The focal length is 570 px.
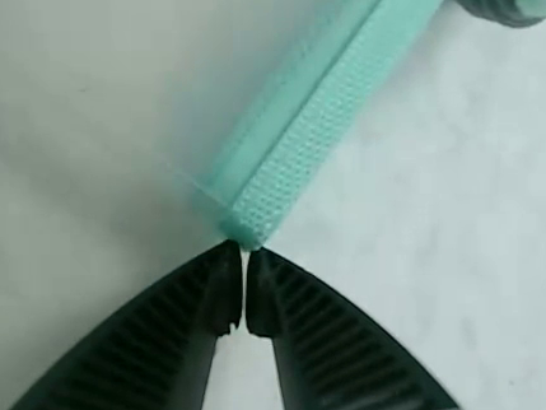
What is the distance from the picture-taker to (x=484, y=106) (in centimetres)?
15.0

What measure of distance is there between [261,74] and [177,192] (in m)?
0.036

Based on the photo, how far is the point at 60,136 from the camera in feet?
0.444

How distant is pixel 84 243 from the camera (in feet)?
0.443

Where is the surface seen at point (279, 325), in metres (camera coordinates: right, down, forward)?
(0.001, 0.022, 0.106)

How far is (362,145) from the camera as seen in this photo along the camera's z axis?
0.145 metres

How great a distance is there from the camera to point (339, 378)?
0.091 meters

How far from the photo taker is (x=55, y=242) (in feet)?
0.441

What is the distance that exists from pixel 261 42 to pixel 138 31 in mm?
30

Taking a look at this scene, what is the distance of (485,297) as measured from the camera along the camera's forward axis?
0.148m

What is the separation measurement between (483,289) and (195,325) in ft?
0.264

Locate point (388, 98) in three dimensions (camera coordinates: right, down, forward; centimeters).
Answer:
(3.0, -2.7, 14.6)

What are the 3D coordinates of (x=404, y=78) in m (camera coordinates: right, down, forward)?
(0.034, -0.033, 0.147)

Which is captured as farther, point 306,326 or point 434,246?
point 434,246

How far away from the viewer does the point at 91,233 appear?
135 millimetres

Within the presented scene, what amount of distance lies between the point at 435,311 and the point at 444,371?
1.5 centimetres

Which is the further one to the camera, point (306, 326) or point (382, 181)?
point (382, 181)

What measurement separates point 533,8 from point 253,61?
0.214 feet

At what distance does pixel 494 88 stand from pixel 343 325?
0.276 ft

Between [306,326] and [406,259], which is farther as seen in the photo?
[406,259]

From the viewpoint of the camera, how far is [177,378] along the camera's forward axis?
0.094m
